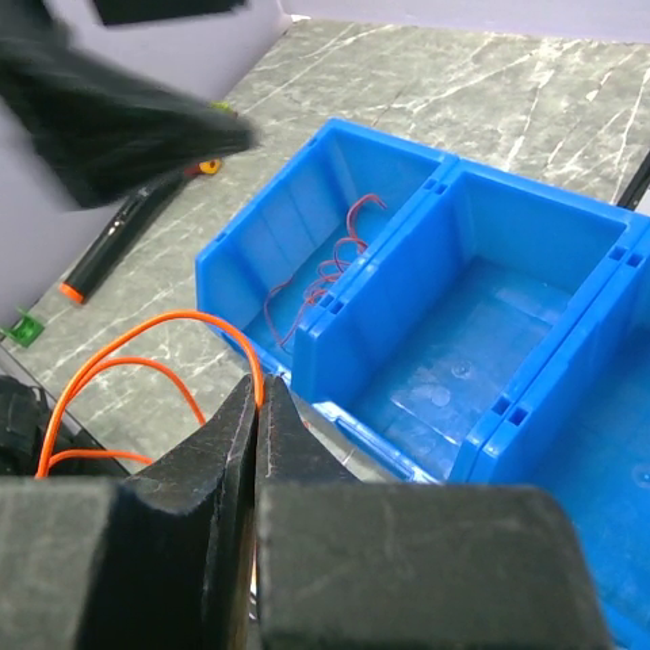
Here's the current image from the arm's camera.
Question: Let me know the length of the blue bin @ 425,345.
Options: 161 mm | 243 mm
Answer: 243 mm

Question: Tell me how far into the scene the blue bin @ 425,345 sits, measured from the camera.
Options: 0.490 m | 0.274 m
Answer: 0.490 m

